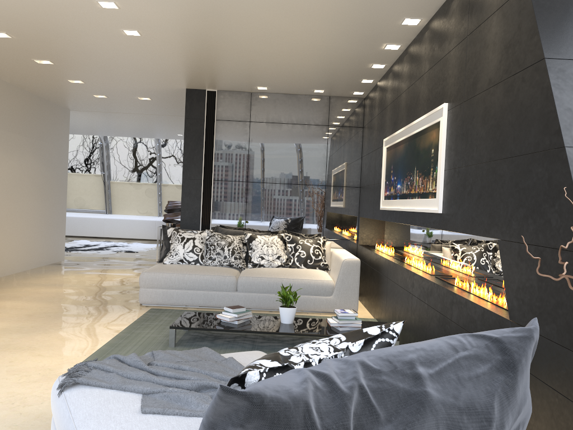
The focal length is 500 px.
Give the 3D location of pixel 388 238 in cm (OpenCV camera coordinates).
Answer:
(143, 33, 694)

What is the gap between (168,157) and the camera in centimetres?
1481

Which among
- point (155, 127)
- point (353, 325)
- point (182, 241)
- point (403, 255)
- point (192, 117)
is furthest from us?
point (155, 127)

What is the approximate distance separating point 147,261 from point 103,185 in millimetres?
5788

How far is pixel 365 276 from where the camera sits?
21.4 ft

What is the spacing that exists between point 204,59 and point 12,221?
4306 mm

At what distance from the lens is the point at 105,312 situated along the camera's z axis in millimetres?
5496

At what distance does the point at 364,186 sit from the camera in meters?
6.97

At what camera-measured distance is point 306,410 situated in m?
0.95

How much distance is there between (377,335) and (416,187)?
3.01 metres

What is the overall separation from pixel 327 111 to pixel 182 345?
4203mm

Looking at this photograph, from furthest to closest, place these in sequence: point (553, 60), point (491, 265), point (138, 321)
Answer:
1. point (138, 321)
2. point (491, 265)
3. point (553, 60)

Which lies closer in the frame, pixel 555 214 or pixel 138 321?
pixel 555 214

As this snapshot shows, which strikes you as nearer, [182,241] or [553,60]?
[553,60]

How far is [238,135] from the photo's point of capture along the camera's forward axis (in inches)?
285

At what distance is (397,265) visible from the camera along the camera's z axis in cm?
489

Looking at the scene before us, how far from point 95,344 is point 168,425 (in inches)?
110

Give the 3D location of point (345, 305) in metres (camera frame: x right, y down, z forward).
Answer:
(0.70, 1.08, 5.91)

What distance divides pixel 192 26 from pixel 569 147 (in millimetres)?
3571

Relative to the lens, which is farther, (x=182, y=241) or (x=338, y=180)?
(x=338, y=180)

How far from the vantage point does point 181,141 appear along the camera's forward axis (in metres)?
14.6

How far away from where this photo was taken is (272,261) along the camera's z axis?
6470mm

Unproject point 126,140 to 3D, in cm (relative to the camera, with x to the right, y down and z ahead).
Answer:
(-469, -219, 1458)
